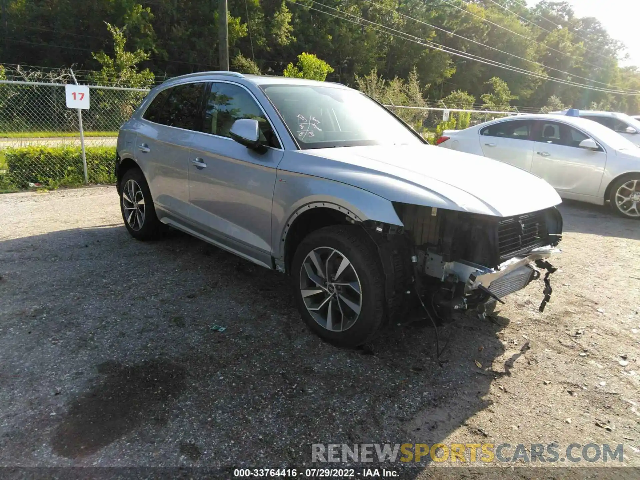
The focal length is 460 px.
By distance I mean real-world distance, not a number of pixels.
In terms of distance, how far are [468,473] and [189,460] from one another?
4.67 ft

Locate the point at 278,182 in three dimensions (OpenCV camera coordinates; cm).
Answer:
(-32, -44, 354)

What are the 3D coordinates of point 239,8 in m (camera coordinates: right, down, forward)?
(-6.95, -19.96, 39.66)

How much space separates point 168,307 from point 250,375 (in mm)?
1310

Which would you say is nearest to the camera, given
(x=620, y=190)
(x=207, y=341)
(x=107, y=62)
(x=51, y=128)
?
(x=207, y=341)

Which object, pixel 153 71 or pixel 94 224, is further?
pixel 153 71

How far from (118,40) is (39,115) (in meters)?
19.9

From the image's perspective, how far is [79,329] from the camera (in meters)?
3.58

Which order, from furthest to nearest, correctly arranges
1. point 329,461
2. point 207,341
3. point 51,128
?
point 51,128, point 207,341, point 329,461

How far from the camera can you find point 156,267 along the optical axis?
489 cm

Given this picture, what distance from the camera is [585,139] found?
7.89 metres

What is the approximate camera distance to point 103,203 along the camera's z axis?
25.7 feet

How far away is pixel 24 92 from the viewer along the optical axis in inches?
609

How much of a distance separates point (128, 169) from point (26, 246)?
4.90ft

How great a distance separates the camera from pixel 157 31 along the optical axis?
124 feet

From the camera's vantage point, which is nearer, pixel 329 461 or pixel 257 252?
pixel 329 461

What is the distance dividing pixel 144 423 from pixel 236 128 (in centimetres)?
216

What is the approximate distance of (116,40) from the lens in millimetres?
29203

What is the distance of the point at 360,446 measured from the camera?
2488 mm

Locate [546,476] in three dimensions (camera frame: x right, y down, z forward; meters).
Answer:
(1.16, 1.21, 2.35)

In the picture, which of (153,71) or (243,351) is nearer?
(243,351)

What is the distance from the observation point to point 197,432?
253cm

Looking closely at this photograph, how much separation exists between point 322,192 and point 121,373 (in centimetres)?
181
